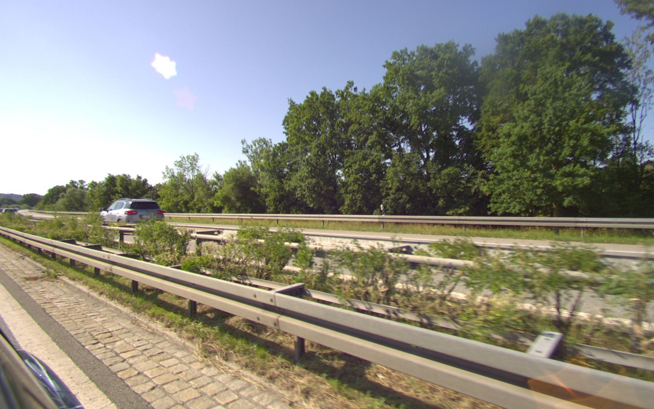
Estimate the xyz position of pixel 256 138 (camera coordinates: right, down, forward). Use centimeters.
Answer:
(-1262, -1133, 6114)

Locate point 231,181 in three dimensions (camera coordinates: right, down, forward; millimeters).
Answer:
(-16026, -3750, 57944)

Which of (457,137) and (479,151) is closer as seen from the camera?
(479,151)

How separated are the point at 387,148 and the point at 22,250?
34.2m

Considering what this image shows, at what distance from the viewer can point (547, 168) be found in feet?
75.0

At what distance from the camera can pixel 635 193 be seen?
100 ft

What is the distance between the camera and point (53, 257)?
9.61 metres

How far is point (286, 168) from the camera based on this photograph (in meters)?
56.9

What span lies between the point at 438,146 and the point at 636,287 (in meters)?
38.1

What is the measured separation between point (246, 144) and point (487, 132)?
41.9 meters

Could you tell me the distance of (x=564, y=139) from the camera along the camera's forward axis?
25019 millimetres

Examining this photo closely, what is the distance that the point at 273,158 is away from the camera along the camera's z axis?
5628 cm

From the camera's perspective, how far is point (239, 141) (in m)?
62.8

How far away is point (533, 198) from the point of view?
2463 cm

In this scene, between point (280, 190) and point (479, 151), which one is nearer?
point (479, 151)

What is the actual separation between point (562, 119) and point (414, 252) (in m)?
28.7

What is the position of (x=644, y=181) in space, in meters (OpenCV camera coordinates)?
(32.68, -2.29, 36.15)

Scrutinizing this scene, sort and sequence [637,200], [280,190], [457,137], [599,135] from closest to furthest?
[599,135]
[637,200]
[457,137]
[280,190]

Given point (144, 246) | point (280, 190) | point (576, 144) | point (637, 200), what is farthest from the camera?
point (280, 190)

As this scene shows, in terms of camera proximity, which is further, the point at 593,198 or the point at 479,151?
the point at 479,151

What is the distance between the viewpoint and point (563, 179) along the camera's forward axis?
2133 cm

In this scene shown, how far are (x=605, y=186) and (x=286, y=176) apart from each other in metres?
39.8

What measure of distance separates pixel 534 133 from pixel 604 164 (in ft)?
14.5
